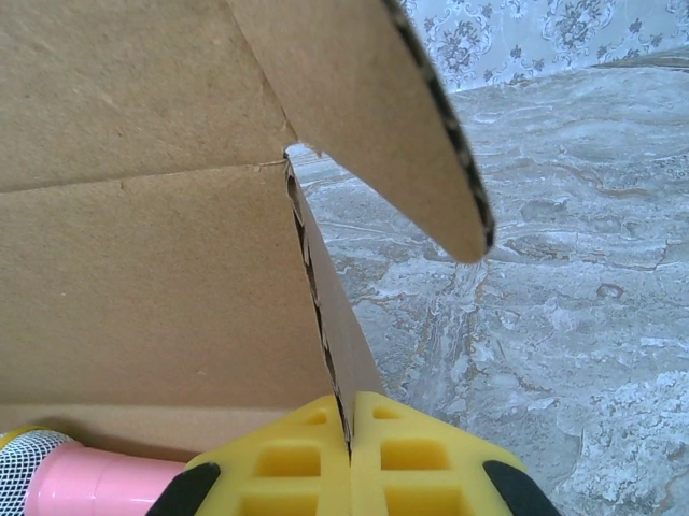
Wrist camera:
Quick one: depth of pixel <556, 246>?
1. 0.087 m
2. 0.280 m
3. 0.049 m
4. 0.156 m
2.
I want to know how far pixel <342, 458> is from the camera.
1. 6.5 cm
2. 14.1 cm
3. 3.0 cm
1.
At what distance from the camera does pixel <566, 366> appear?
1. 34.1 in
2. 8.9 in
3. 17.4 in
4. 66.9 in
2.
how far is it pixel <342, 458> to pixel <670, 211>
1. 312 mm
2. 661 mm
1.
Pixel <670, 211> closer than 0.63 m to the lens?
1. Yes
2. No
1.
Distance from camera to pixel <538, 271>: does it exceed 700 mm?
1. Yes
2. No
2.
